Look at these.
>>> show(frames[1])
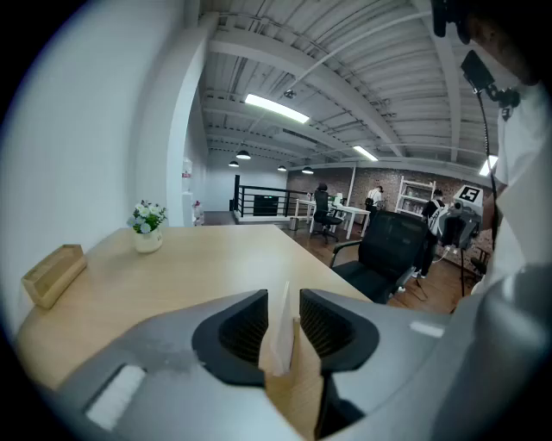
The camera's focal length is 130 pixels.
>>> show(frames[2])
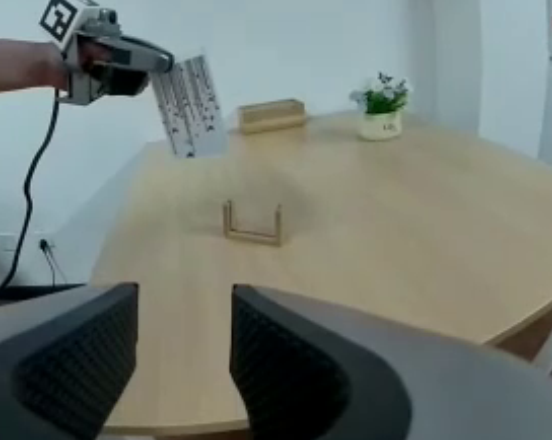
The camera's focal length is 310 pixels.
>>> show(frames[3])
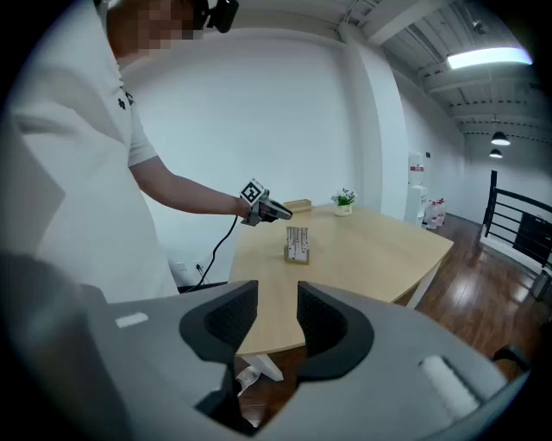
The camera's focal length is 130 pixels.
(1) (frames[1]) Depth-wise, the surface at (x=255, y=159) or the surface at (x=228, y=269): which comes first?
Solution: the surface at (x=228, y=269)
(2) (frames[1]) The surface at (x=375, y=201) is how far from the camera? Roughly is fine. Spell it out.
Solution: three hundred twenty-five centimetres
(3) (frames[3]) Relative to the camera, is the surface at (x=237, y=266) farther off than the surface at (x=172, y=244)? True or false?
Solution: false
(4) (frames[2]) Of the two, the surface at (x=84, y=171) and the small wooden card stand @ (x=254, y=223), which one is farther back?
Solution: the surface at (x=84, y=171)
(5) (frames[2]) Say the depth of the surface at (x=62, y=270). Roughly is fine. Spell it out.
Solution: one hundred twenty-six centimetres
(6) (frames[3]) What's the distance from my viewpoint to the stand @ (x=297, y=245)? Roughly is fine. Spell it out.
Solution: forty-eight centimetres
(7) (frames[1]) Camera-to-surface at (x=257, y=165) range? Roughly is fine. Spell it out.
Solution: four hundred ninety-six centimetres
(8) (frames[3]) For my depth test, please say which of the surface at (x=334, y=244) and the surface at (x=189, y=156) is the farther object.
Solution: the surface at (x=189, y=156)
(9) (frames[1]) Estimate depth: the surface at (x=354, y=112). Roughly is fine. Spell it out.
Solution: one hundred ninety-six centimetres
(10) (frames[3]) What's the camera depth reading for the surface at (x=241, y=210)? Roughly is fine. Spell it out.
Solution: forty-five centimetres
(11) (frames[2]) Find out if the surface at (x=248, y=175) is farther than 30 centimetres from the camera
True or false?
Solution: true
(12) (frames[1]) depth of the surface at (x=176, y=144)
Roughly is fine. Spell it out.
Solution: eighty-three centimetres
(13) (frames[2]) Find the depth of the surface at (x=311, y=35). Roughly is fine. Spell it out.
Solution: one hundred three centimetres
